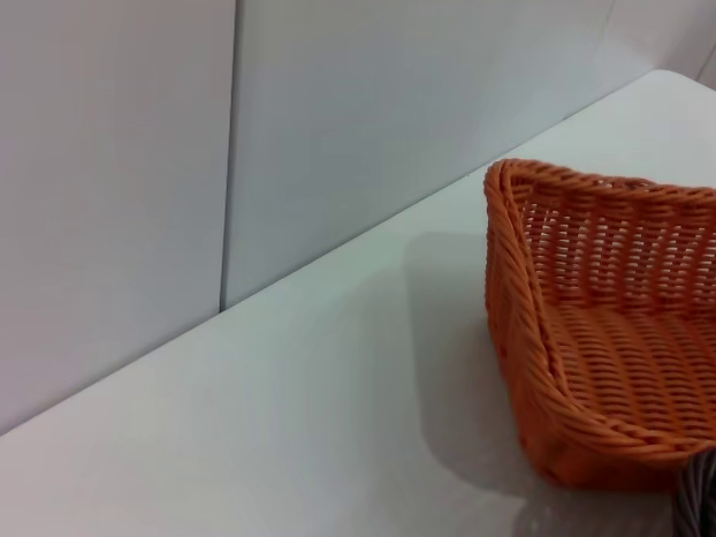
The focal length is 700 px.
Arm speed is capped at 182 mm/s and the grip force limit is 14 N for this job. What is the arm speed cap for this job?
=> The arm speed is capped at 182 mm/s.
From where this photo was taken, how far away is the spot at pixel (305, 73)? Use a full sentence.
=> Measured from the camera, the spot at pixel (305, 73) is 35.7 cm away.
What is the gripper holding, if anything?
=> The gripper does not appear to be holding anything.
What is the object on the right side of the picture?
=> It is an orange woven basket.
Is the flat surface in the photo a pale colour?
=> Yes, it is pale.
